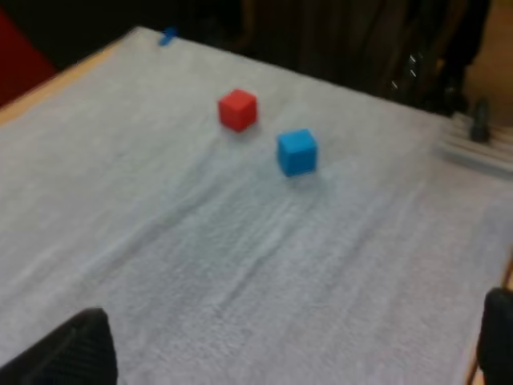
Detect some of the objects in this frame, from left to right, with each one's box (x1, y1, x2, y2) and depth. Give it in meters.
- red cube: [218, 90, 257, 132]; 0.625 m
- blue cube: [277, 129, 317, 176]; 0.568 m

